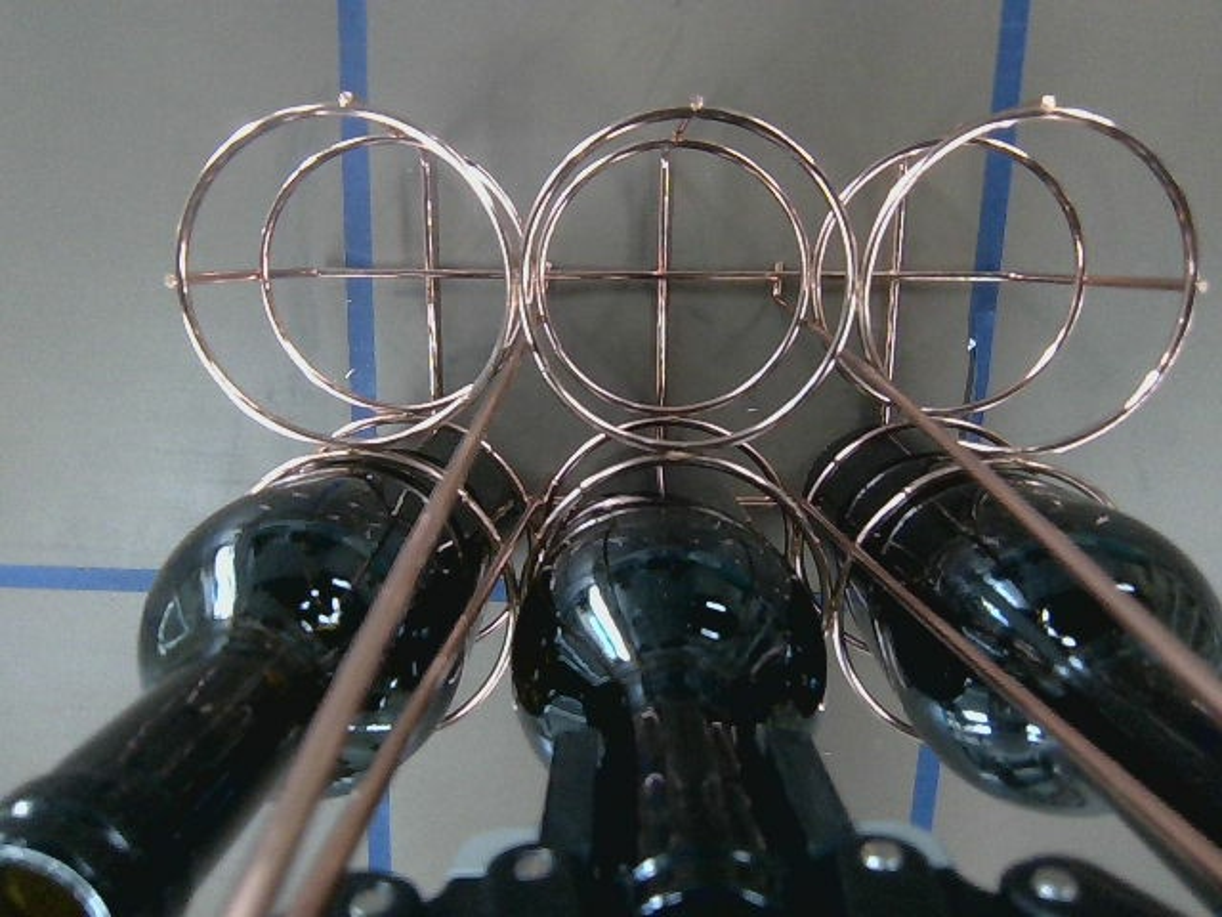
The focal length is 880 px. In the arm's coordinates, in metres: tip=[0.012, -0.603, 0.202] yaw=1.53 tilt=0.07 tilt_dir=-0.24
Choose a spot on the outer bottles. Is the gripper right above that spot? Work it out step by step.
Outer bottles: at (287, 610)
Spot straight below the gripper: (653, 523)
Offset right in the picture ≈ -0.077 m
Offset up in the picture ≈ 0.027 m (measured in the arm's xy plane; from this camera angle, the point appears below the landing spot)
Picture right, in the arm's axes = (cos(yaw), sin(yaw)) = (cos(1.53), sin(1.53)) = (0.041, 0.999)
Picture up, in the arm's axes = (-sin(yaw), cos(yaw)) = (-0.999, 0.041)
Move = offset right · picture right + offset up · picture up = -0.077 · (0.041, 0.999) + 0.027 · (-0.999, 0.041) = (-0.030, -0.076) m
Goal = tip + move = (0.012, -0.603) + (-0.030, -0.076) = (-0.018, -0.679) m
Distance to move = √((-0.030)² + (-0.076)²) = 0.082 m
Lined up (within 0.02 m)? 0.082 ≥ 0.02, so no
